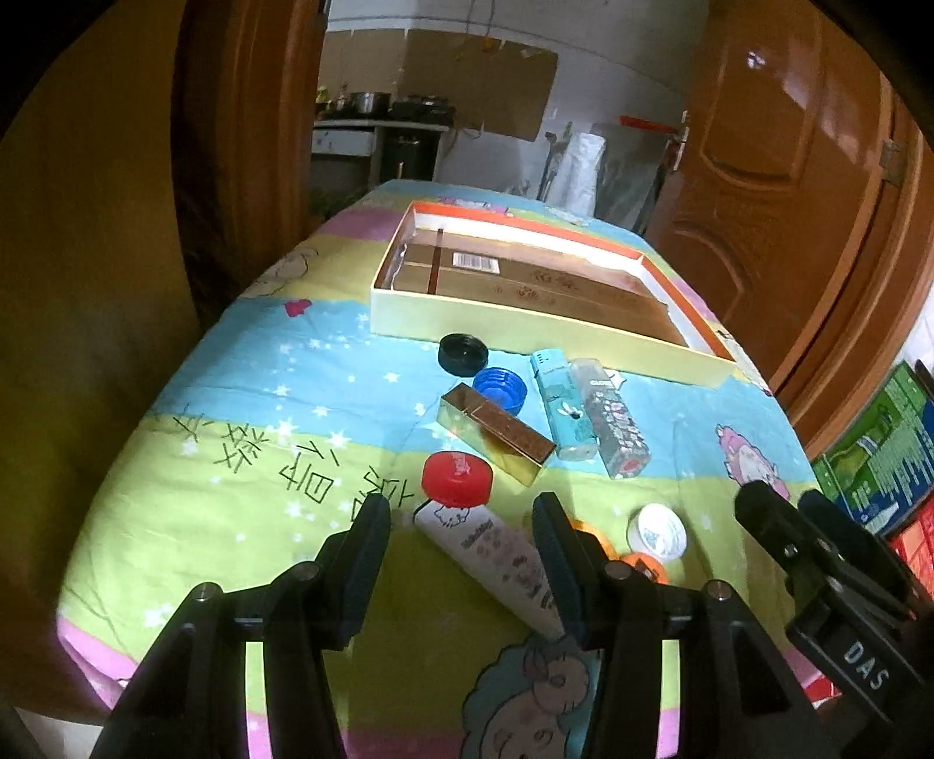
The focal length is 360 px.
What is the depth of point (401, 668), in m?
0.101
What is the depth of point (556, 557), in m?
0.091
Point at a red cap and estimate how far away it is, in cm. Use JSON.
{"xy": [455, 478], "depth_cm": 14.3}
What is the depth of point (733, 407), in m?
0.253
